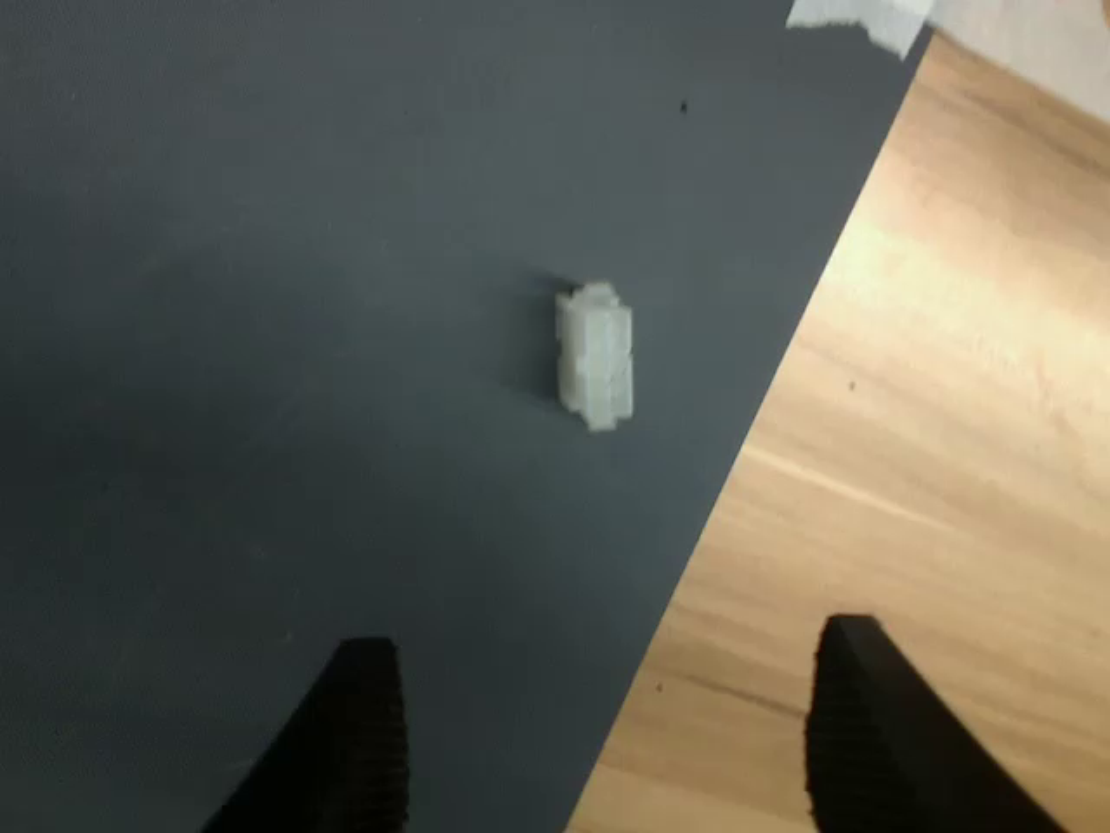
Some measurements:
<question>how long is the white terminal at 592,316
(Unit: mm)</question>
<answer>33 millimetres</answer>
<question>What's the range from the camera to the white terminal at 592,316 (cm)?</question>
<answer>22 centimetres</answer>
